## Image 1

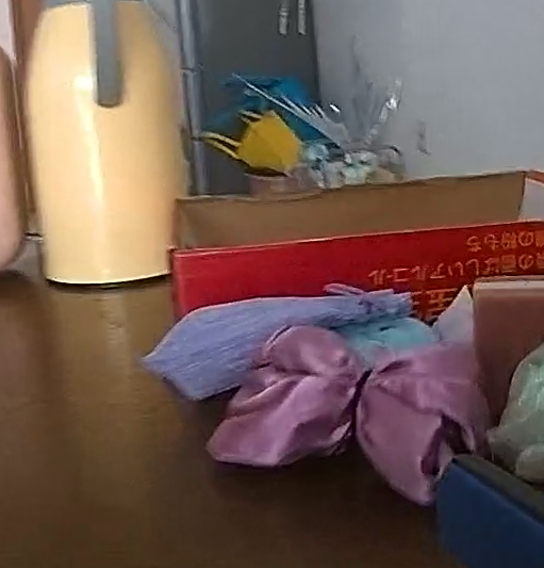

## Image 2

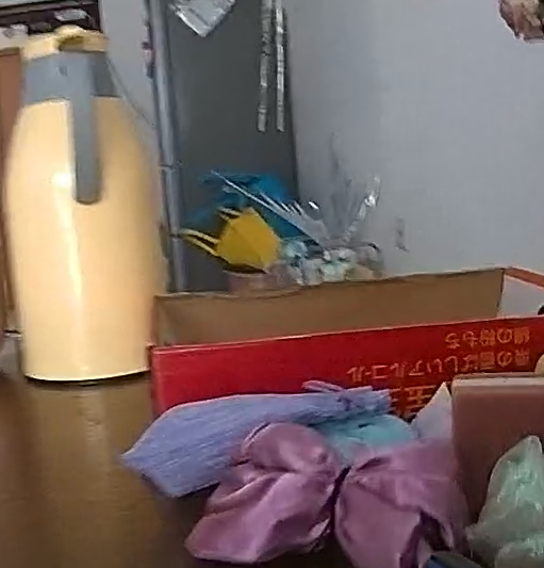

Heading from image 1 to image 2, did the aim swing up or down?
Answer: Up.
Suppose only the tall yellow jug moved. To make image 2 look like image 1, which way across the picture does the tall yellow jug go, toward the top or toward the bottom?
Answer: Toward the top.
